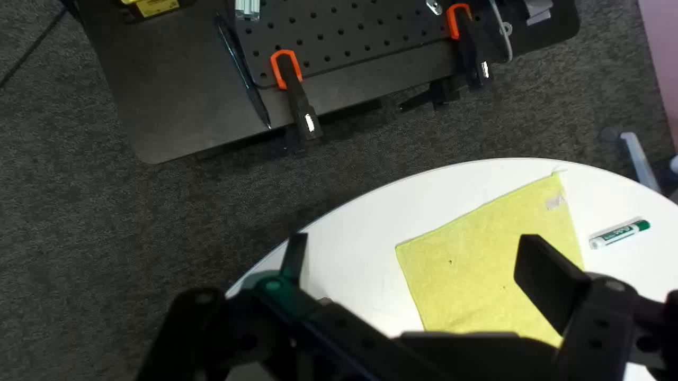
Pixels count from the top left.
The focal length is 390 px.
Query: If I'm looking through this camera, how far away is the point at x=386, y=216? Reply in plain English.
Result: The point at x=386, y=216 has a depth from the camera of 58.8 cm.
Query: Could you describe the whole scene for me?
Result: The view looks down past a black gripper at a round white table holding a yellow cloth and a marker with a green cap. Beyond it is a dark work surface with a perforated panel and two black and orange clamps. The floor is covered in dark grey carpet.
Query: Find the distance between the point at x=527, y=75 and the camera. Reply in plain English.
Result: From where the picture was taken, the point at x=527, y=75 is about 147.7 cm away.
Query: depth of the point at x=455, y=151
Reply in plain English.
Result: The scene depth at the point at x=455, y=151 is 143.4 cm.
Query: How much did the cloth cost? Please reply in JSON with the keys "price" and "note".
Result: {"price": null, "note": "The photo can't show what the cloth cost."}
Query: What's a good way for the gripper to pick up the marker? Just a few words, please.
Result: Pinch it across the middle of its barrel.
